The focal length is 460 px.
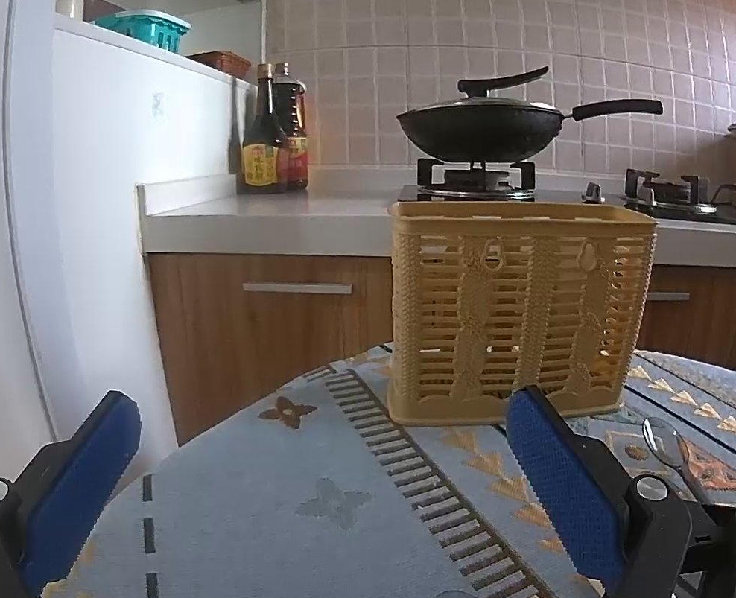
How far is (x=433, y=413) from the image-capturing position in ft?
1.036

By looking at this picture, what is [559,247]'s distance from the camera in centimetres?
27.1

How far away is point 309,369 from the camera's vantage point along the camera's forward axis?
629mm

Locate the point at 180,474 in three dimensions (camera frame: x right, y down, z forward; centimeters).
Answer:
(-11.6, 11.3, 25.9)

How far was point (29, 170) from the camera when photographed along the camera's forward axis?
13.64 inches

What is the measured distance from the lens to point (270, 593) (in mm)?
181

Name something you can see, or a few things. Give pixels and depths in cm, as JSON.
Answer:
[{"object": "blue patterned cloth", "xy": [295, 533], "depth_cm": 22.0}, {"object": "tan slotted utensil basket", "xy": [521, 315], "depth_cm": 28.9}]

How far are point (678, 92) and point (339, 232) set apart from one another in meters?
1.097

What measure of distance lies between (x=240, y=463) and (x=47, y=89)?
411 mm

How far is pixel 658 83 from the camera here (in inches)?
37.78

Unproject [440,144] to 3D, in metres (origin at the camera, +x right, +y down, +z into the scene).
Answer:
(0.131, -0.267, 0.764)

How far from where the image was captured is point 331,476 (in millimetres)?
267

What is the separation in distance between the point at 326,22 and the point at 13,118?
0.910m

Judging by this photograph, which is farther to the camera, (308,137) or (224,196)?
(308,137)

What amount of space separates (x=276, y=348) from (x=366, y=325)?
132 millimetres

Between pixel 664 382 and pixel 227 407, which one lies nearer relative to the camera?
pixel 664 382

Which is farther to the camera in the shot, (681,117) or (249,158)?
(681,117)

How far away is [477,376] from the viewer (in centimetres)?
30.5
